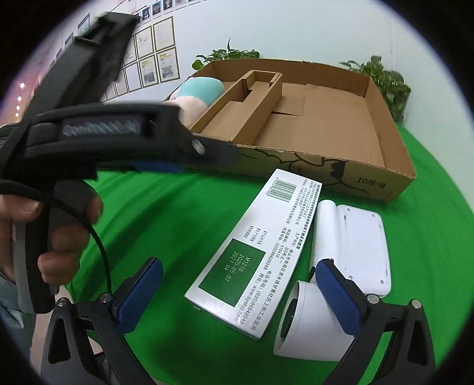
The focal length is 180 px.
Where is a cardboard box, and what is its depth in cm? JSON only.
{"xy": [240, 286], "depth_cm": 12.2}
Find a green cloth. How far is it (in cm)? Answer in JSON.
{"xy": [177, 219], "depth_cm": 21.5}
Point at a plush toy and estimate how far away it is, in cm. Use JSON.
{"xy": [196, 94], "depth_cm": 25.5}
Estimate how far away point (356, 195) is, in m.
0.204
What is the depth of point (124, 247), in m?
0.190
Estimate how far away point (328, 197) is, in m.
0.212
